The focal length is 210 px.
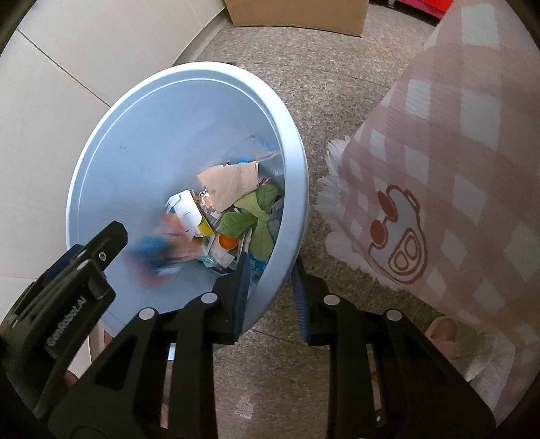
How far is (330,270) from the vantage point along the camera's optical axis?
12.79 inches

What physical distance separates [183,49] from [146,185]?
1.413ft

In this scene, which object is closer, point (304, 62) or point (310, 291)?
point (310, 291)

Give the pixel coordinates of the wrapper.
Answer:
[162, 250]

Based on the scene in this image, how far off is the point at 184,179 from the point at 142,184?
59 millimetres

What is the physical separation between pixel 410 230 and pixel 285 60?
52.4cm

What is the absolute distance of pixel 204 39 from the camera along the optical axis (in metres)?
0.451

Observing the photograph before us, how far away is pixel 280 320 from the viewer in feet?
1.054

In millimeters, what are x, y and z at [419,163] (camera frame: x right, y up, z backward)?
(59, 18, -66)

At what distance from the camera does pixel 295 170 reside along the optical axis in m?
0.101

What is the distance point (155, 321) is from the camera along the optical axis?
59 mm

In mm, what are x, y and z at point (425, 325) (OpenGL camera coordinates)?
(282, -215, -256)

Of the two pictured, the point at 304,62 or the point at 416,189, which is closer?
the point at 416,189

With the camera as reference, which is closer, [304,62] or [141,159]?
[141,159]

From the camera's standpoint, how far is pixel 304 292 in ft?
0.273

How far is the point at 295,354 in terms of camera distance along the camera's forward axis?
1.002ft

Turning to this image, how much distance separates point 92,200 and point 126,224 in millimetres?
56

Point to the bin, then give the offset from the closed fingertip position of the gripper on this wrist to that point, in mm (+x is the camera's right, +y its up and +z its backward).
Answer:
(297, 162), offset (12, 59, 28)

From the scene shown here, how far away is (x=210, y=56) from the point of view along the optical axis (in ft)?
1.578
